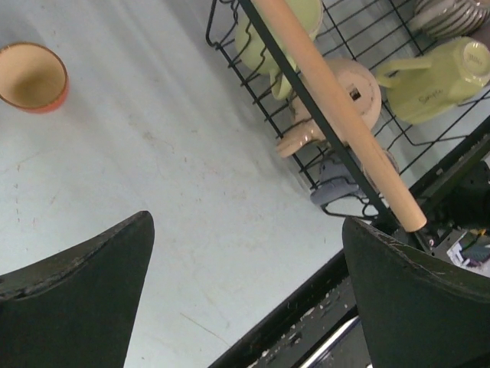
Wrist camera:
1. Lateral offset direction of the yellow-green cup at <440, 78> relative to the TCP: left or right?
right
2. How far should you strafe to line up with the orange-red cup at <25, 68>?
left: 8.8 inches
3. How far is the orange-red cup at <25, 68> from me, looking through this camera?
13.0 inches
